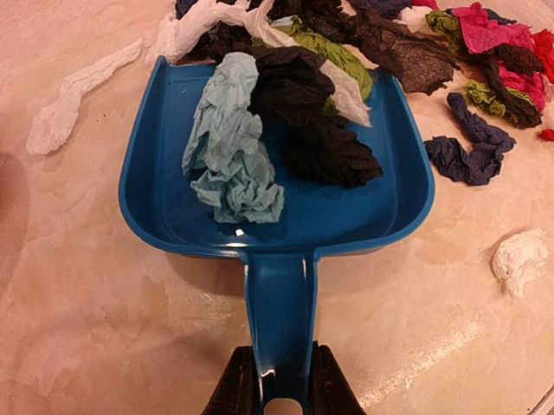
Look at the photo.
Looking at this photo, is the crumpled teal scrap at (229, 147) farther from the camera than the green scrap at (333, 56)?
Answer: no
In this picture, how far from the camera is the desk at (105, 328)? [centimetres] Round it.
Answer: 11
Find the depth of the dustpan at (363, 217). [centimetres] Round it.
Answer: 12
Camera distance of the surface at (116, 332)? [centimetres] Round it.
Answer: 11
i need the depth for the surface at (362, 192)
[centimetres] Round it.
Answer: 12
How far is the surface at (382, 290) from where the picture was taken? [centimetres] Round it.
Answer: 12
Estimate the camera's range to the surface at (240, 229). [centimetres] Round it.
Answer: 11
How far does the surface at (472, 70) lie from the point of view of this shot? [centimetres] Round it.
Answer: 19
